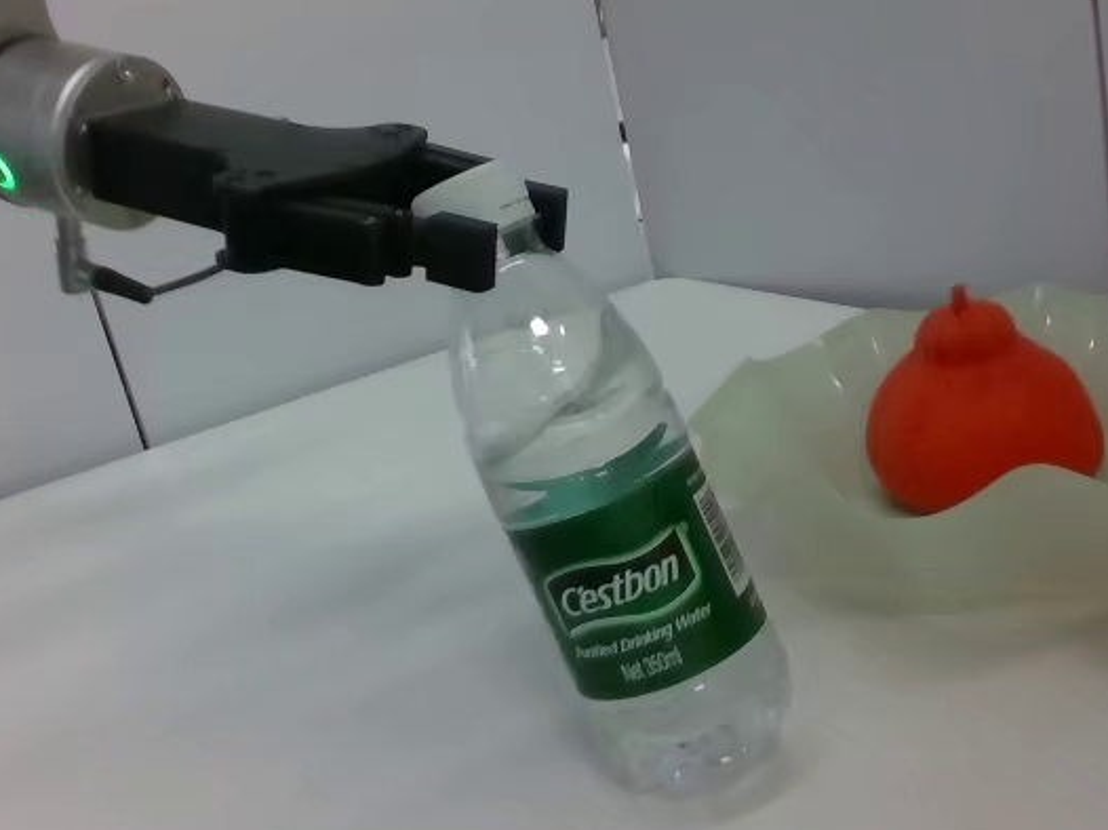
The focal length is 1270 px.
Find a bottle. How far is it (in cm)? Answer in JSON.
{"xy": [597, 487], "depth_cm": 35.4}
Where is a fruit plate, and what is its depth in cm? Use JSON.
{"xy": [1052, 534], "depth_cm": 40.4}
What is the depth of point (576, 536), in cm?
35.8
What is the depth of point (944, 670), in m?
0.401
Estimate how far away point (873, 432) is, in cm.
50.9
